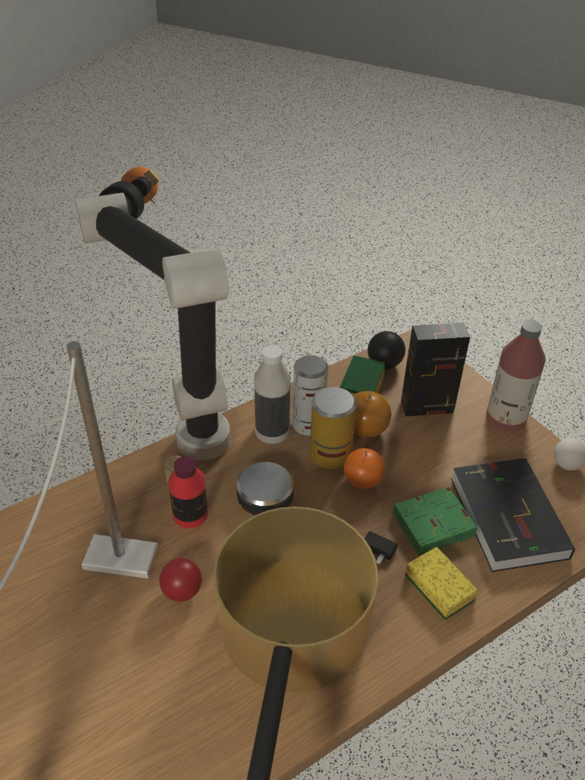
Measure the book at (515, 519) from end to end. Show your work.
Physical size ~ 17.2 cm
Endpoints: (490, 463), (535, 565)
Size in pixels = sqrt((535 - 490)**2 + (565 - 463)**2) = 111 px
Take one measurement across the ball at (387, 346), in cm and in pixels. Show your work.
Physical size ~ 5.4 cm
Endpoints: (379, 361), (396, 334)
Size in pixels = sqrt((396 - 379)**2 + (361 - 334)**2) = 32 px
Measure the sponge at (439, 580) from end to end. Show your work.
Physical size ~ 8.7 cm
Endpoints: (419, 557), (463, 607)
Size in pixels = sqrt((463 - 419)**2 + (607 - 557)**2) = 67 px
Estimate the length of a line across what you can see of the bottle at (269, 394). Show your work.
Physical size ~ 5.4 cm
Endpoints: (254, 394), (289, 394)
Size in pixels = 289 - 254 = 35 px
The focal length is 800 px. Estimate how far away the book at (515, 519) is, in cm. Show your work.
Distance = focal length * physical size / size in pixels = 800 * 17.2 / 111 = 124.0 cm
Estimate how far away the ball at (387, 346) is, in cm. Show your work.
Distance = focal length * physical size / size in pixels = 800 * 5.4 / 32 = 135.0 cm
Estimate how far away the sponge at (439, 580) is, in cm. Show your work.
Distance = focal length * physical size / size in pixels = 800 * 8.7 / 67 = 103.9 cm
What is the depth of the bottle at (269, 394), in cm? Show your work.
Distance = focal length * physical size / size in pixels = 800 * 5.4 / 35 = 123.4 cm
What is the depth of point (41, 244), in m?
2.98
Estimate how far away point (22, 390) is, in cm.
240.0
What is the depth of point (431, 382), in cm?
128.0
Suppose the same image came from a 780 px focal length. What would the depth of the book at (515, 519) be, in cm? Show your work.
Distance = focal length * physical size / size in pixels = 780 * 17.2 / 111 = 120.9 cm
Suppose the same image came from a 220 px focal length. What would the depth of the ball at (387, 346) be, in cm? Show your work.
Distance = focal length * physical size / size in pixels = 220 * 5.4 / 32 = 37.1 cm
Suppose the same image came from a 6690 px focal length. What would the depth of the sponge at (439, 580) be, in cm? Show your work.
Distance = focal length * physical size / size in pixels = 6690 * 8.7 / 67 = 868.7 cm
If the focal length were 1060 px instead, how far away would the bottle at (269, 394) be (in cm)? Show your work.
Distance = focal length * physical size / size in pixels = 1060 * 5.4 / 35 = 163.5 cm
